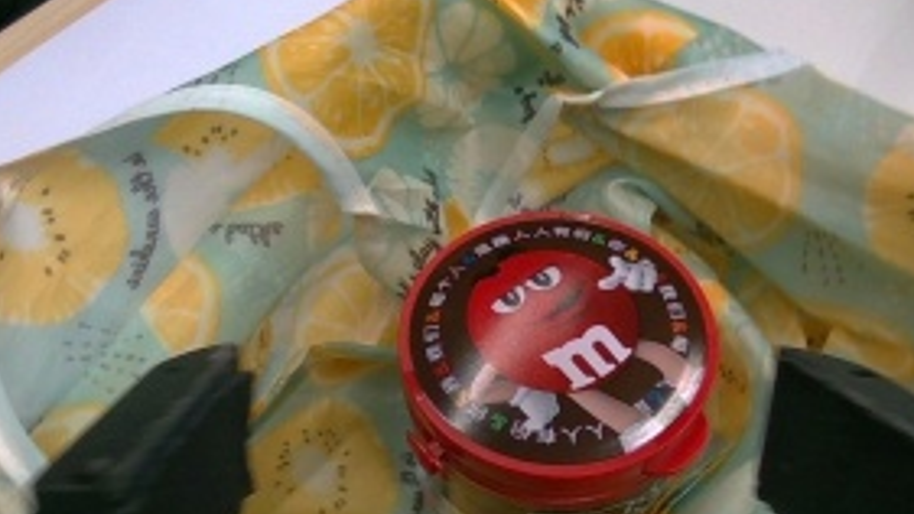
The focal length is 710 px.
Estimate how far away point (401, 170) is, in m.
0.18
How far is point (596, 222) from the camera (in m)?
0.16
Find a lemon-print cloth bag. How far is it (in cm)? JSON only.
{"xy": [496, 89], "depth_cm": 21.2}
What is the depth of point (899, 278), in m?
0.17
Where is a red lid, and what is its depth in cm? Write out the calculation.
Pixel: (561, 349)
Edges: (401, 356), (713, 356)
Size in pixels = 713 − 401 = 312 px
Actual size ≈ 6.1 cm
Depth = focal length × actual size ÷ size in pixels = 710 × 6.1 ÷ 312 = 13.9 cm
